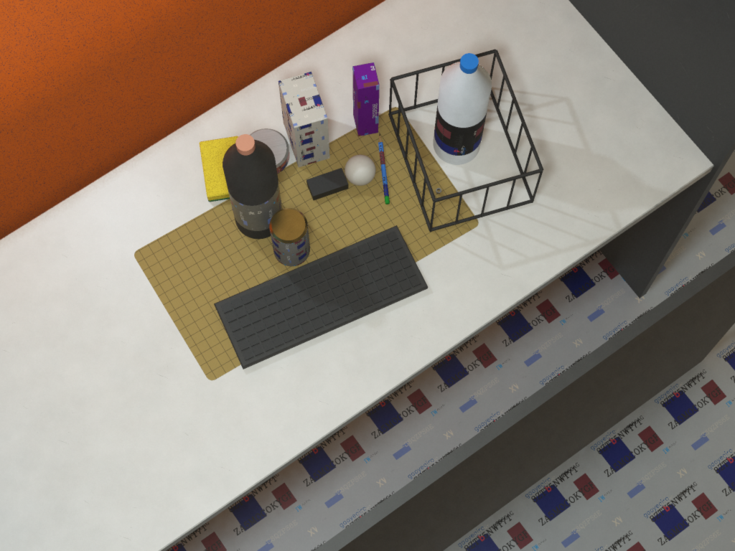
Query: Tell me how far it is between the box near (x=304, y=119) and the bottle near (x=461, y=110).
Result: 27 centimeters
Query: does the spot at (x=513, y=185) sit closer to the lens than the spot at (x=375, y=448) does
Result: yes
Query: Could you estimate how far the bottle near (x=461, y=110) is from the camera?
Result: 226 centimeters
Query: Determine whether the box near (x=304, y=119) or the spot at (x=688, y=367) is closer to the camera.
Result: the box near (x=304, y=119)
Query: Estimate depth: the spot at (x=394, y=234).
Result: 240 centimeters
Query: Find the real distance, not the image one, between the spot at (x=450, y=57) and the spot at (x=394, y=234).
Result: 39 centimeters
Query: Straight-line distance, the spot at (x=375, y=448) to the spot at (x=338, y=92)?
Result: 90 centimeters
